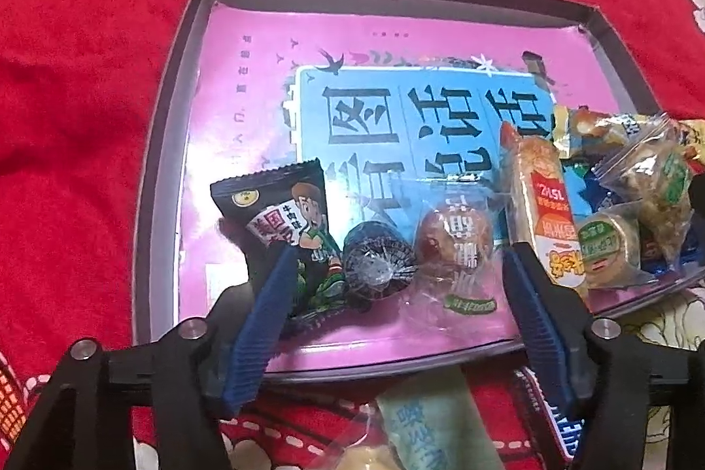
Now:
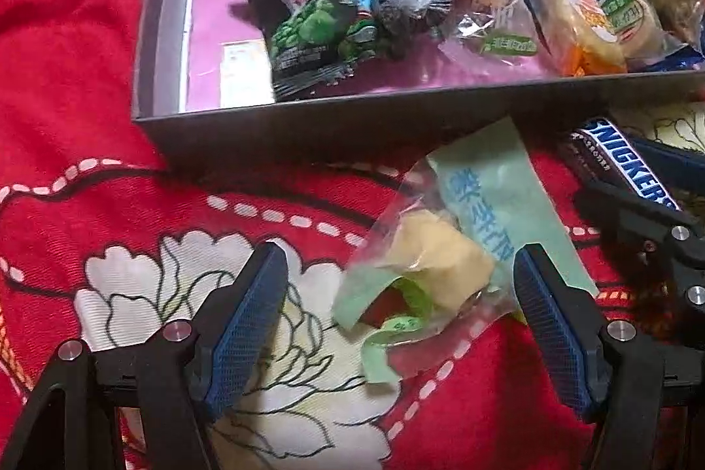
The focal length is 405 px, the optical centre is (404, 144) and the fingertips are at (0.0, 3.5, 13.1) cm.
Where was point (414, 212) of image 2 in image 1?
[358, 447]
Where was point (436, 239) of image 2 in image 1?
out of view
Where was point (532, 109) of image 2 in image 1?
[482, 358]
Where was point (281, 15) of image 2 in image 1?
[260, 253]
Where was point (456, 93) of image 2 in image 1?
[409, 360]
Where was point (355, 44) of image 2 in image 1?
[324, 298]
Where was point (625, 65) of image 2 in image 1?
[590, 296]
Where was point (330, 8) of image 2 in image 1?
[301, 268]
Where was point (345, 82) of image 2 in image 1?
[314, 331]
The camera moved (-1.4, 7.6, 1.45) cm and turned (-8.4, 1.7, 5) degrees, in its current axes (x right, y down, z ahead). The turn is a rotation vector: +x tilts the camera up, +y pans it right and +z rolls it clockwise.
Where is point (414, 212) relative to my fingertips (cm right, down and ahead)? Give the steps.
In image 1: (358, 447)
Lens distortion: too large to triangulate
Depth ≈ 12.2 cm
Right of the camera = (x - centre x) * depth / focal length = (414 - 404) * 12.2 / 405 = 0.3 cm
Down from the camera = (y - centre y) * depth / focal length = (212 - 144) * 12.2 / 405 = 2.0 cm
Offset = (right, down, depth) - fingertips = (0.3, 2.0, 12.2) - (0.0, 3.5, 13.1) = (0.3, -1.5, -0.9) cm
Between the fingers? maybe
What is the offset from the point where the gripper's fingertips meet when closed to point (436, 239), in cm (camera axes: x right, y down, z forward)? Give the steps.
In image 1: out of view, so can't triangulate
Depth ≈ 11.1 cm
Right of the camera = (x - centre x) * depth / focal length = (436 - 404) * 11.1 / 405 = 0.9 cm
Down from the camera = (y - centre y) * depth / focal length = (239 - 144) * 11.1 / 405 = 2.6 cm
Offset = (right, down, depth) - fingertips = (0.9, 2.6, 11.1) - (0.0, 3.5, 13.1) = (0.9, -0.9, -2.0) cm
Between the fingers? maybe
